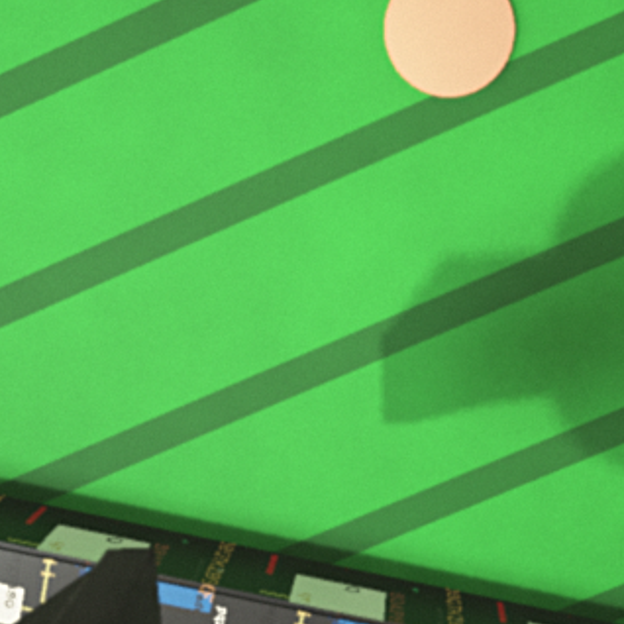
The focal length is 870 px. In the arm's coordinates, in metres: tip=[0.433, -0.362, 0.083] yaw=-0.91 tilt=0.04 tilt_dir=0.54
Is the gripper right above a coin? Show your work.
Coin: at (450, 30)
Going straight down, the gripper lands at: (425, 426)
Gap right in the image ≈ 0.006 m
Gap up in the image ≈ 0.081 m
Image right, in the arm's axes = (cos(yaw), sin(yaw)) = (cos(-0.91), sin(-0.91)) = (0.614, -0.790)
Image up, in the arm's axes = (-sin(yaw), cos(yaw)) = (0.790, 0.614)
Move = gap right × image right + gap up × image up = 0.006 × (0.614, -0.790) + 0.081 × (0.790, 0.614) = (0.068, 0.045) m
New position = tip + move = (0.433, -0.362) + (0.068, 0.045) = (0.501, -0.317) m
Length of the move = √(0.068² + 0.045²) = 0.082 m
Lined up (within 0.02 m)? 0.082 ≥ 0.02, so no
